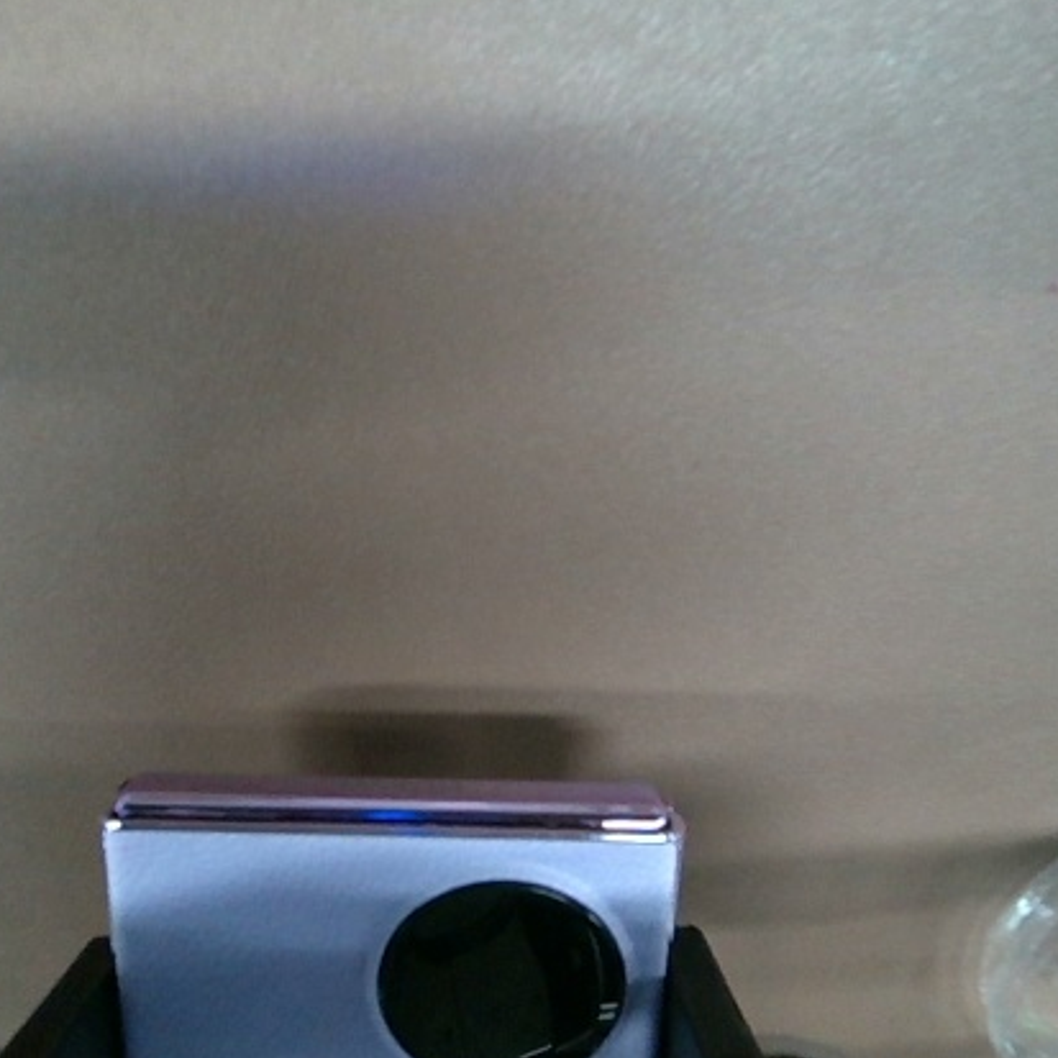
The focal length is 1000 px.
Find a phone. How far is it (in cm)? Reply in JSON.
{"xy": [393, 967], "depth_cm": 13.2}
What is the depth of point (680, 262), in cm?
12.6
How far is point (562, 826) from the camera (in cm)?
12.9
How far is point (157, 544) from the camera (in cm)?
14.3
